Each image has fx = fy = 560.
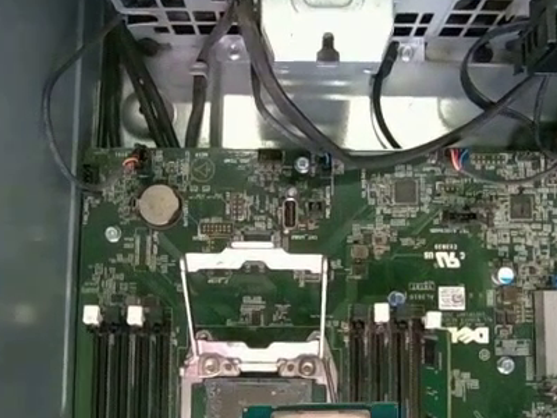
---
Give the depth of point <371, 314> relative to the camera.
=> about 25 cm
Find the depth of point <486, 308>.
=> about 27 cm
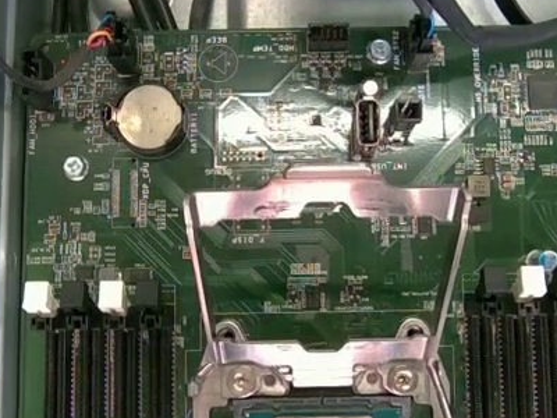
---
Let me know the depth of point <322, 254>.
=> about 17 cm
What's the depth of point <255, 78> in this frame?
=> about 18 cm
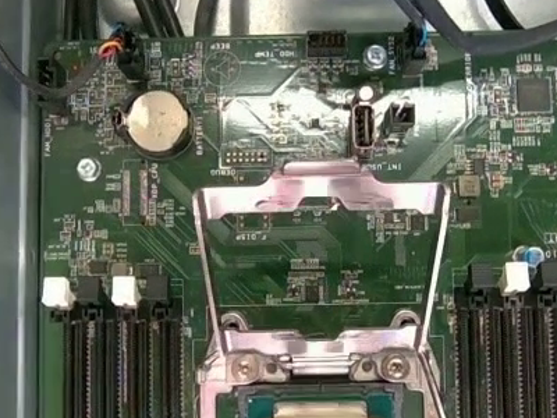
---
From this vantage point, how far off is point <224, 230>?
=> about 18 cm
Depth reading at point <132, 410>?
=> about 17 cm
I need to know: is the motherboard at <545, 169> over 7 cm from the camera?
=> yes
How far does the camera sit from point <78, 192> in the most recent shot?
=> about 18 cm
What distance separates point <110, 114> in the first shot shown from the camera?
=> about 30 cm
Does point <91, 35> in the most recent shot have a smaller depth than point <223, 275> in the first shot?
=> yes
